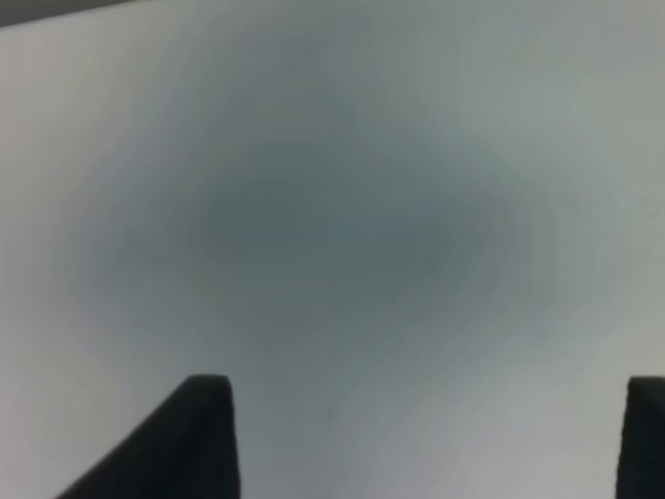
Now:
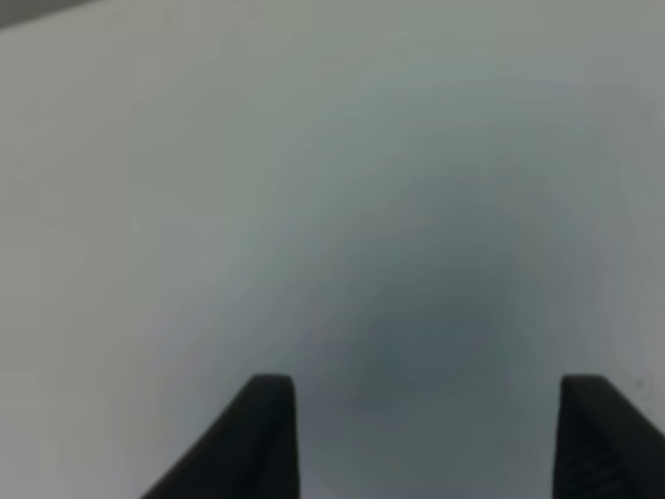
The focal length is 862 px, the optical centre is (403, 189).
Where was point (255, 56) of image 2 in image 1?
[248, 136]
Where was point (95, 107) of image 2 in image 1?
[48, 181]
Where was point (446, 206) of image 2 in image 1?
[464, 338]
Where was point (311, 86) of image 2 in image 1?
[316, 181]
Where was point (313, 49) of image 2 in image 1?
[319, 135]
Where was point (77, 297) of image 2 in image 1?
[30, 414]
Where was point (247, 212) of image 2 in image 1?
[237, 327]
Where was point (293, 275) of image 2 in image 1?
[288, 404]
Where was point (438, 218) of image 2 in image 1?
[454, 350]
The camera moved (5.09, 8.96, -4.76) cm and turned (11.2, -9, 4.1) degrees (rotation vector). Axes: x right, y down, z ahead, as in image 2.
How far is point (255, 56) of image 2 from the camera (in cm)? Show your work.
In image 1: (248, 136)
Lens distortion: small
Without the rotation = (248, 136) rotated by (-11.2, 9, -4.1) degrees = (387, 311)
Parallax in y = 311 - 56 = 255 px
Pixels from centre = 311 - 189 = 122 px
Depth = (focal length * move down - pixels from centre * move ahead) / parallax = (862 * 8.96 - 122 * (-4.76)) / 255 = (7723.52 - (-580.72)) / 255 = 8304.24 / 255 = 32.6 cm
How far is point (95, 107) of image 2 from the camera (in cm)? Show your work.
In image 1: (48, 181)
Lens distortion: small
Without the rotation = (48, 181) rotated by (-11.2, 9, -4.1) degrees = (199, 368)
Parallax in y = 368 - 107 = 261 px
Pixels from centre = 368 - 189 = 179 px
Depth = (focal length * move down - pixels from centre * move ahead) / parallax = (862 * 8.96 - 179 * (-4.76)) / 261 = (7723.52 - (-852.04)) / 261 = 8575.56 / 261 = 32.9 cm
